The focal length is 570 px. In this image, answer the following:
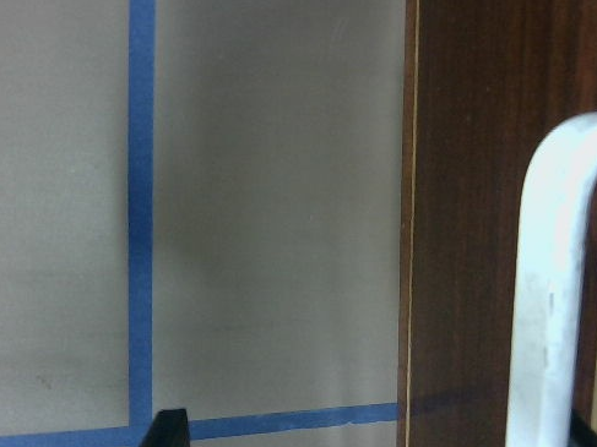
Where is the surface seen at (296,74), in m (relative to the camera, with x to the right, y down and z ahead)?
(-0.001, -0.066, 0.251)

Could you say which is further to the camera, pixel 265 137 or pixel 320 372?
pixel 320 372

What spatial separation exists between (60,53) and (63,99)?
18mm

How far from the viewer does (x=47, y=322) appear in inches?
9.59

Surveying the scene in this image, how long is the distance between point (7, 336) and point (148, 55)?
0.131 metres

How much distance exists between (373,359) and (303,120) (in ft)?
0.408

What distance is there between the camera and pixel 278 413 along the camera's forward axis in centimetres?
27.9

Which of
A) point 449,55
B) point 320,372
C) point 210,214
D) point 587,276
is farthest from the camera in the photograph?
point 320,372

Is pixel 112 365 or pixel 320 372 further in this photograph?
pixel 320 372

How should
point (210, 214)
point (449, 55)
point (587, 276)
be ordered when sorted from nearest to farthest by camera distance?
point (587, 276)
point (449, 55)
point (210, 214)

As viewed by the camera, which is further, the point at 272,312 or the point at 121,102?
the point at 272,312

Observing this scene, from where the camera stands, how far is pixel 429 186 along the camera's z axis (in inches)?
9.75

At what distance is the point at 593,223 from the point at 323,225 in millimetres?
137

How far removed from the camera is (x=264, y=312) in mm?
267

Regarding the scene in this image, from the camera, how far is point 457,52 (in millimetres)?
221

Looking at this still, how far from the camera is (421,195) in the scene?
0.838 ft

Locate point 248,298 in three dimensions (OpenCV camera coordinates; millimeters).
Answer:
(-23, 35, 264)

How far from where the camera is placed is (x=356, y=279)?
27.6 cm

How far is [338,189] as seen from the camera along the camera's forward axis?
10.46 inches

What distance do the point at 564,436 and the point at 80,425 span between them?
20.7 cm

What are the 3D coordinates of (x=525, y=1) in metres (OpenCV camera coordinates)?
(0.074, -0.072, 0.182)

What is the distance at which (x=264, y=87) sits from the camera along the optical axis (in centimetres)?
24.9

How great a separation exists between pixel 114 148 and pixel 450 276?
0.491 feet
